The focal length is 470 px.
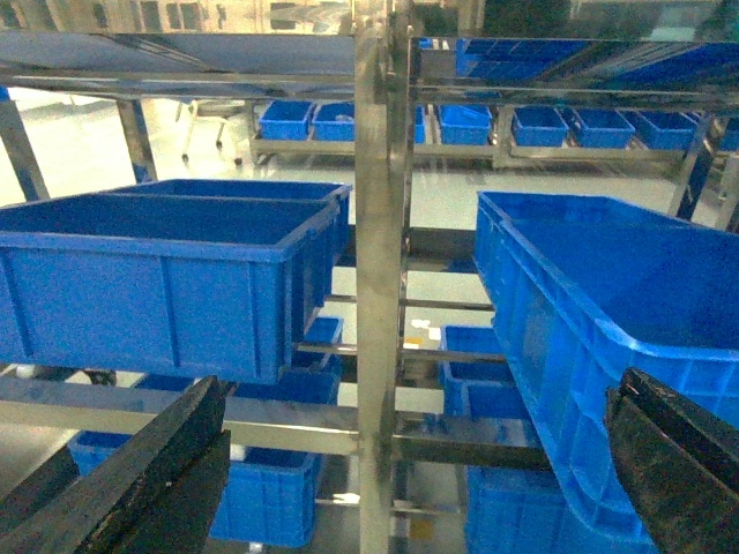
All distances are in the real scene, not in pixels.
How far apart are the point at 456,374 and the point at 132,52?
1.013 metres

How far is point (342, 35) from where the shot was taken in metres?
0.311

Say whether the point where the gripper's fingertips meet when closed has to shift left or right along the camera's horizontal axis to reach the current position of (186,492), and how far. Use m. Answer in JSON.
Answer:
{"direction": "left", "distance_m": 0.042}

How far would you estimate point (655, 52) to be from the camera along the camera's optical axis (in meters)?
0.392

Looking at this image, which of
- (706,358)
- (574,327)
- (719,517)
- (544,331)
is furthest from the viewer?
(544,331)

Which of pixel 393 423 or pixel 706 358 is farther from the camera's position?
pixel 393 423

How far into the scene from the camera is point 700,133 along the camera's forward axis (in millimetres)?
1011

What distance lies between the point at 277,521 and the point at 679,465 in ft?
2.719

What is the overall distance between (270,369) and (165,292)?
145mm

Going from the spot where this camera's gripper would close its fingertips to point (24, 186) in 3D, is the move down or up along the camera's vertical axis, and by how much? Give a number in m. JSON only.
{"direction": "up", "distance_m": 0.270}

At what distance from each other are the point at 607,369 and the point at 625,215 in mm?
816

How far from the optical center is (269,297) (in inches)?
20.25

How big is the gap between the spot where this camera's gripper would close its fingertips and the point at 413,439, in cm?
41.9

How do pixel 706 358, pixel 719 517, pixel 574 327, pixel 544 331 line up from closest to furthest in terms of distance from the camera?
1. pixel 719 517
2. pixel 706 358
3. pixel 574 327
4. pixel 544 331

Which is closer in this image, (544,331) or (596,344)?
(596,344)

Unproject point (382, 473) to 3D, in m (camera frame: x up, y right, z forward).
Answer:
(-0.211, 0.004, 0.525)

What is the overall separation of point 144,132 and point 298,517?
93.4cm

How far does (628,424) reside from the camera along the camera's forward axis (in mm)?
97

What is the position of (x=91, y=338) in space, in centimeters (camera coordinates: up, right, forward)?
(-6.2, -34.5, 55.9)

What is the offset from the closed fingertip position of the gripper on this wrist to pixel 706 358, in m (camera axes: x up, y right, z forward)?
(-0.022, 0.196, 0.191)

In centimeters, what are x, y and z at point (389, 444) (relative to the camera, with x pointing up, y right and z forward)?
(-16.9, 1.1, 49.9)

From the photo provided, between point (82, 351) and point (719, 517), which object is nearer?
point (719, 517)

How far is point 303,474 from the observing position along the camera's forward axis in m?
0.754

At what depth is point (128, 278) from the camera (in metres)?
0.520

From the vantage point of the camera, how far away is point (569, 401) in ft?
1.302

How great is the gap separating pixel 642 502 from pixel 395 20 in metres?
0.302

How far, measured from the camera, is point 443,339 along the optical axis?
1.264m
